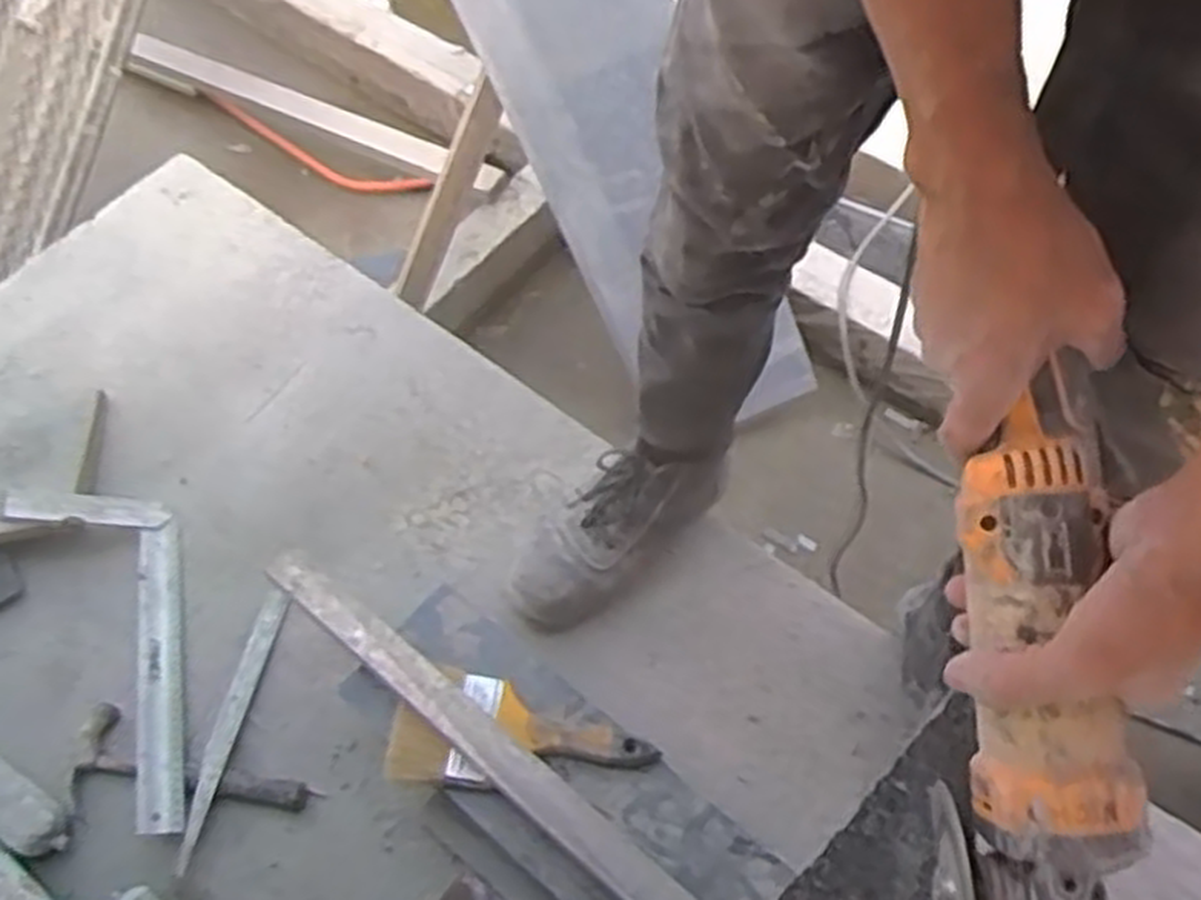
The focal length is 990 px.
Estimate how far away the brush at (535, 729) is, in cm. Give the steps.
Opposite edges: (390, 729), (661, 755)
Real size parallel to the image plane ≈ 24.4 cm
Apparent size = √((661 − 390)² + (755 − 729)²) = 272 px
Distance from the camera = focal length × real size ÷ apparent size = 990 × 24.4 ÷ 272 = 88.8 cm
